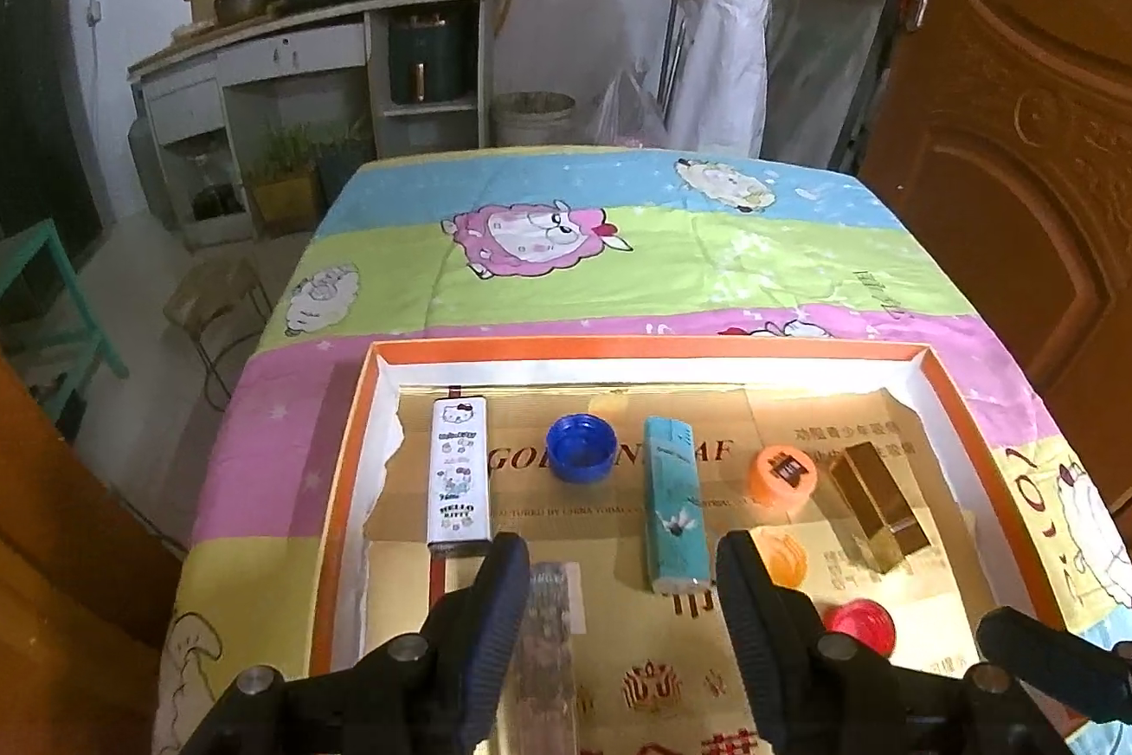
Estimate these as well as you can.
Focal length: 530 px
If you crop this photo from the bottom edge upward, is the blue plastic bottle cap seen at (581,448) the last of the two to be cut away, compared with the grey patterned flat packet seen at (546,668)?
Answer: yes
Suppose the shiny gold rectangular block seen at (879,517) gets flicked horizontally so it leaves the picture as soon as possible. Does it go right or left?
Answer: right
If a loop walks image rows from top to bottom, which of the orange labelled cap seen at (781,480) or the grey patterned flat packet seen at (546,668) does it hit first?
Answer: the orange labelled cap
